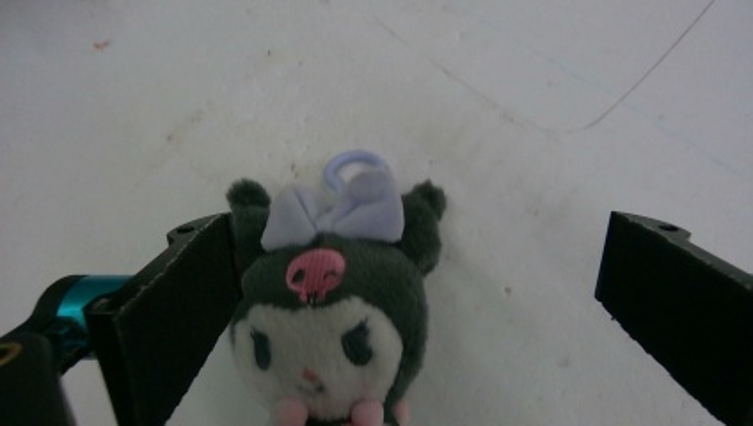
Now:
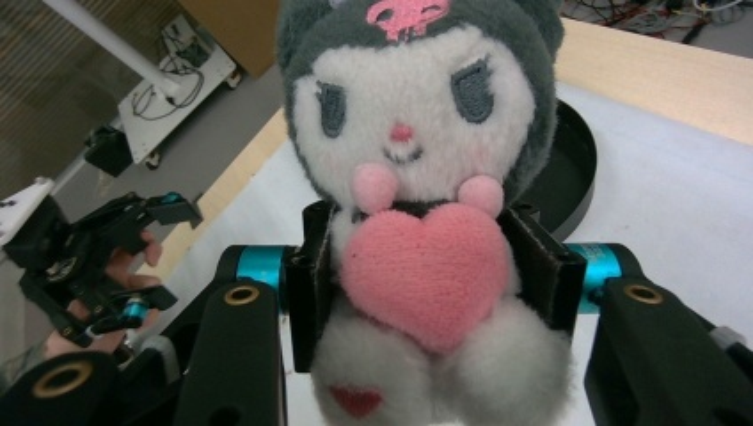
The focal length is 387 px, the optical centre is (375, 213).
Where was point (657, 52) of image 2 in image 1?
out of view
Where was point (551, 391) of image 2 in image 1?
out of view
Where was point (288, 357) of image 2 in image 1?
[105, 29]
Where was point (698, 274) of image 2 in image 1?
out of view
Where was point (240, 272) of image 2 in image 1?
on the gripper
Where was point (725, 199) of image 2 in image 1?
out of view
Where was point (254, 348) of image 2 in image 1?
on the gripper
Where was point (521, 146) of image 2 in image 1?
moved
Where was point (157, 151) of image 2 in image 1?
out of view
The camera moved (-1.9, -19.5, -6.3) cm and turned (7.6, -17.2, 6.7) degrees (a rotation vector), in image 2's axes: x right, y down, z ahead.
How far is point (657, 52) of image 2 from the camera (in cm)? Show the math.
In image 1: out of view, so can't triangulate
Depth ≈ 33.5 cm
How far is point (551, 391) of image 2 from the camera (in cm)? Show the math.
In image 1: out of view, so can't triangulate
Depth ≈ 7.0 cm
